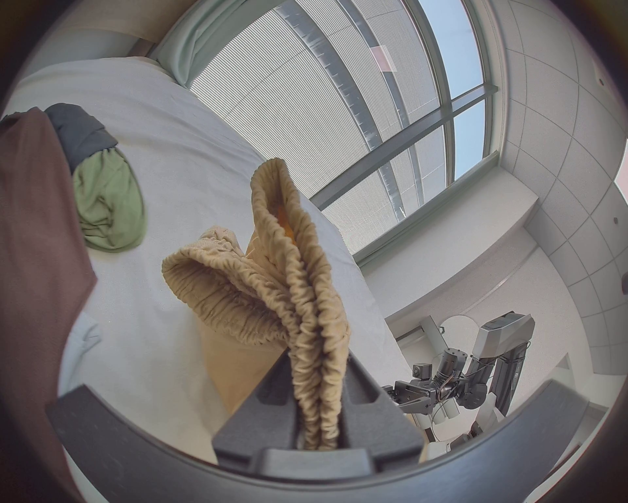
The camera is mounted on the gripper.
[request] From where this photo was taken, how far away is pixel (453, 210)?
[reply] The camera is 1.708 m from pixel (453, 210).
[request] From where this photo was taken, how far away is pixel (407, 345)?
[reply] The camera is 2.069 m from pixel (407, 345).
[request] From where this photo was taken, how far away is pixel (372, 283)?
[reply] The camera is 2.047 m from pixel (372, 283).
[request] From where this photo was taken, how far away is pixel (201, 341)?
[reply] The camera is 0.161 m from pixel (201, 341).
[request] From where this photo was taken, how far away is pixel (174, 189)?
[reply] The camera is 0.237 m from pixel (174, 189).
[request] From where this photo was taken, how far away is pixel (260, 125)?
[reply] The camera is 0.896 m from pixel (260, 125).
